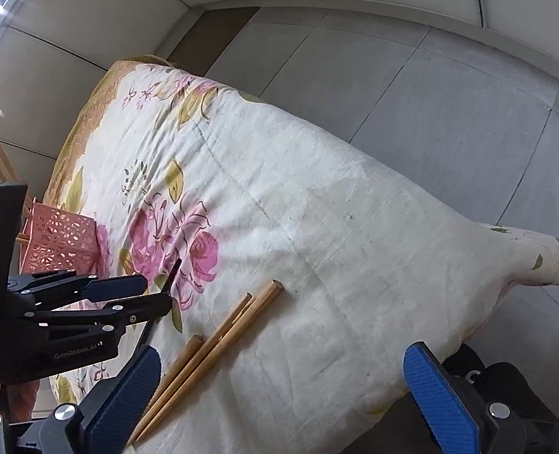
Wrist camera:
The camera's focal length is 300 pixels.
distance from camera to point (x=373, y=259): 0.15m.
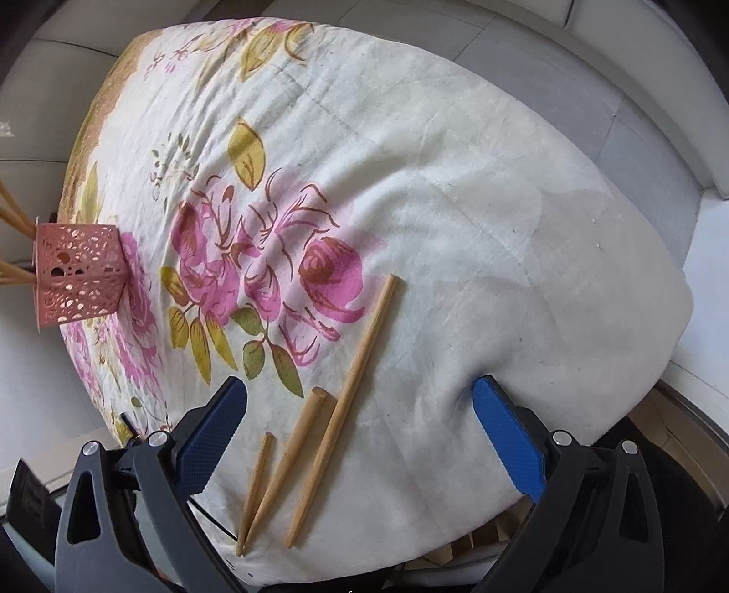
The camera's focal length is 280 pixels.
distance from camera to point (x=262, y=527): 0.18m.
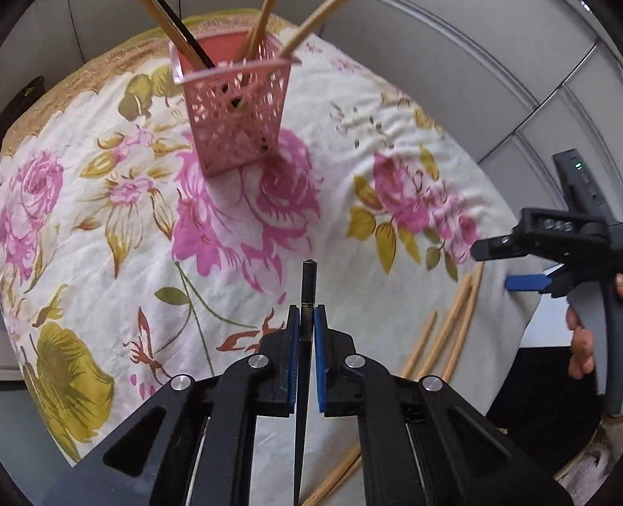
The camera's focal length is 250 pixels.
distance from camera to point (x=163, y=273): 0.16m.
